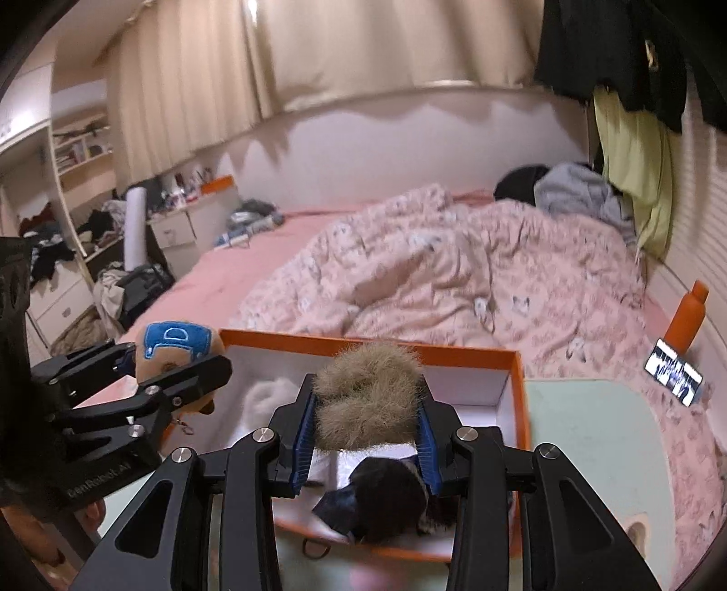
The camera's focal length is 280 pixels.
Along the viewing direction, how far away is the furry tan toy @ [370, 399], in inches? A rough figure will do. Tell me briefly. 4 inches from the camera.
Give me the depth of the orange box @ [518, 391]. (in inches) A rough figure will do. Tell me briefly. 6 inches.
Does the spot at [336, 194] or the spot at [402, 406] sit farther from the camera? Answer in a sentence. The spot at [336, 194] sits farther back.
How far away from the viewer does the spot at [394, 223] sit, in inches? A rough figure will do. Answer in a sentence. It's roughly 37 inches from the lens.
